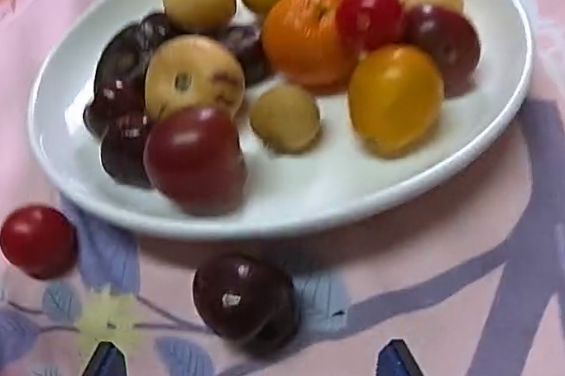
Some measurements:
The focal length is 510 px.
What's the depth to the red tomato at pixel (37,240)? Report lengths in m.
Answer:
0.199 m
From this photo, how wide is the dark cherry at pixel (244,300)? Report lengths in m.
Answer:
0.039 m
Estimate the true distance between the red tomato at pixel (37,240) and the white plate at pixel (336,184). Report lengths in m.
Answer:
0.125 m
